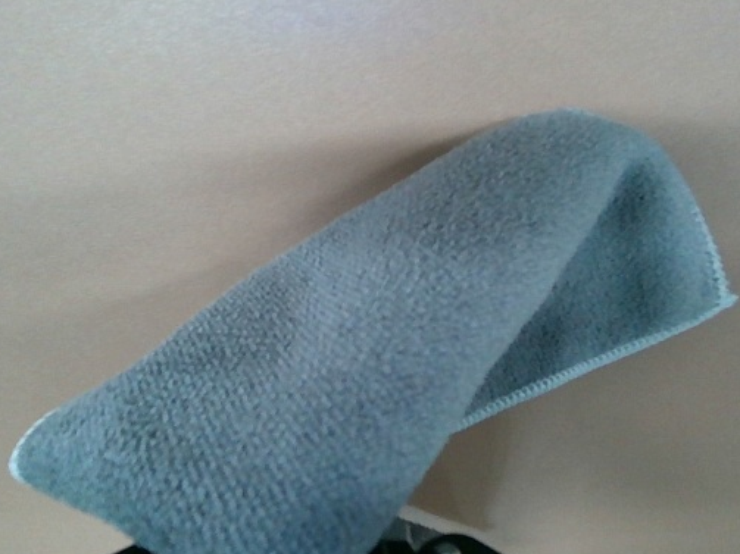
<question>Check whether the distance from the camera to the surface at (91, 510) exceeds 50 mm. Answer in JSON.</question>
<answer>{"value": true}</answer>
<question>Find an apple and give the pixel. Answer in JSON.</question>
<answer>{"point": null}</answer>
